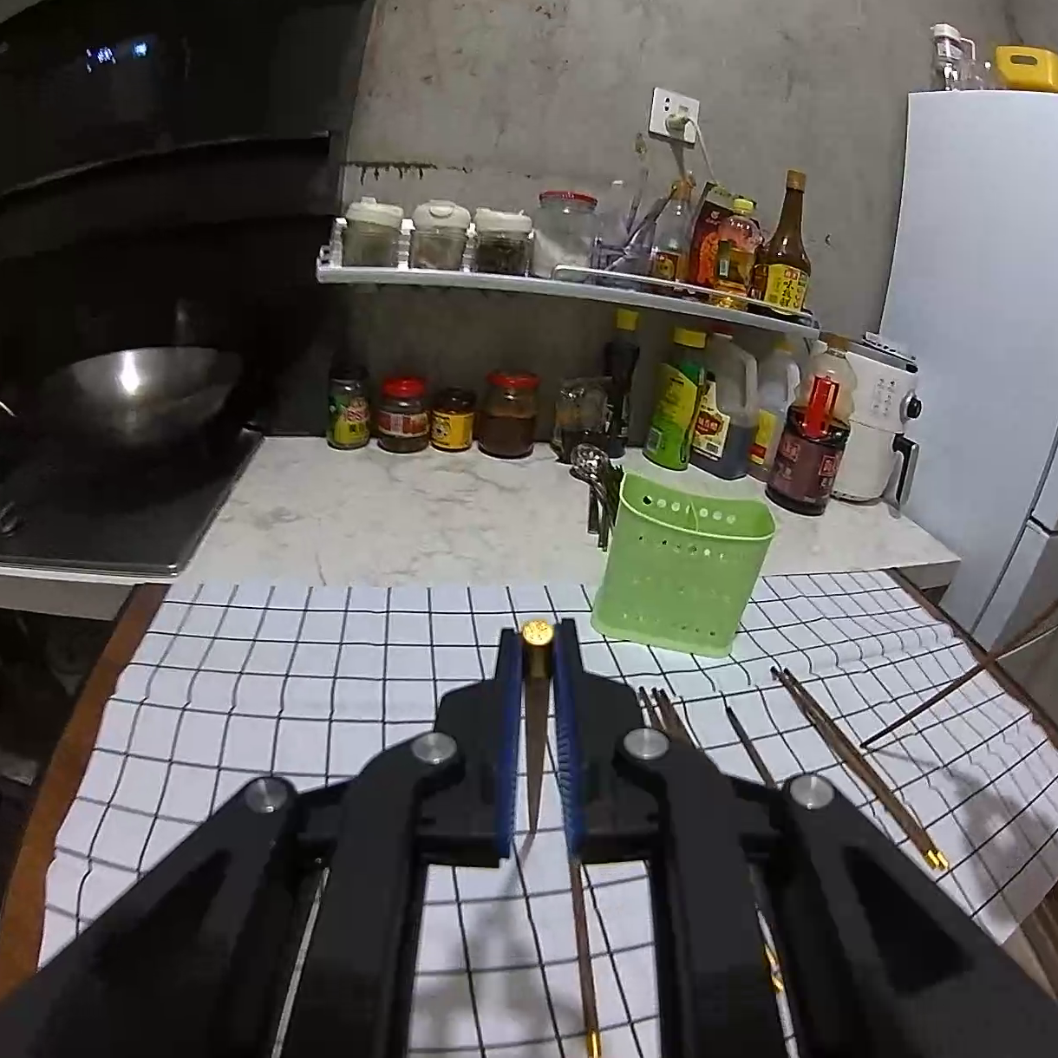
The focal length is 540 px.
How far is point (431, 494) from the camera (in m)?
0.717
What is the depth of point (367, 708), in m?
0.370
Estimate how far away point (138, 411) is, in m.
0.509
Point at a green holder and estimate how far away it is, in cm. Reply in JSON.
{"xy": [686, 573], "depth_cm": 45.0}
